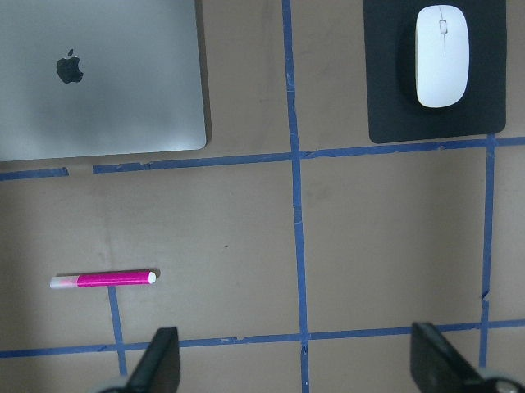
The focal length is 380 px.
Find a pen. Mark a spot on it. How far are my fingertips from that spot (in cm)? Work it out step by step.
Where the fingertips would meet: at (292, 333), depth ≈ 16.0 cm
Pen: at (102, 279), depth ≈ 48.6 cm
Ahead = object depth − fingertip depth = 48.6 − 16.0 = 32.6 cm
Right of the fingertips ≈ -21.7 cm
Down from the fingertips ≈ 4.8 cm
Straight-line distance = √(ahead² + right² + down²) = √(32.6² + (-21.7)² + 4.8²) = 39.5 cm
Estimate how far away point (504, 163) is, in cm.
46.6
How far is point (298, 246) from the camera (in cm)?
48.6
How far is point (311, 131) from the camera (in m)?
0.461
